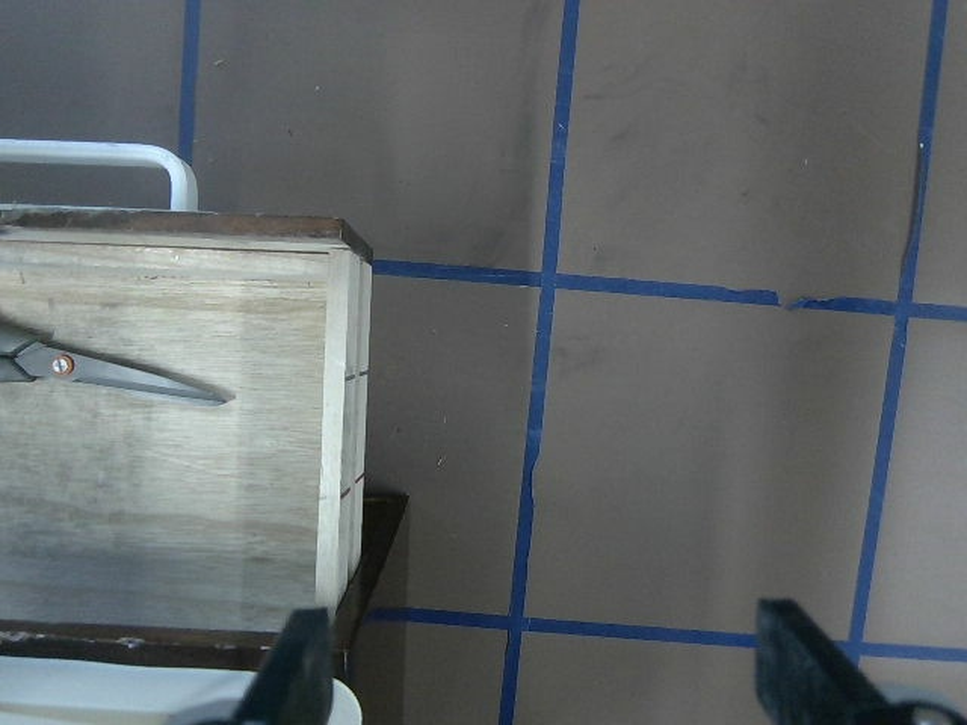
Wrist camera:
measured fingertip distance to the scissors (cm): 30.6
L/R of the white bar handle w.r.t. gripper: left
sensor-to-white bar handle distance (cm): 31.3
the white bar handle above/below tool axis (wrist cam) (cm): up 13.7
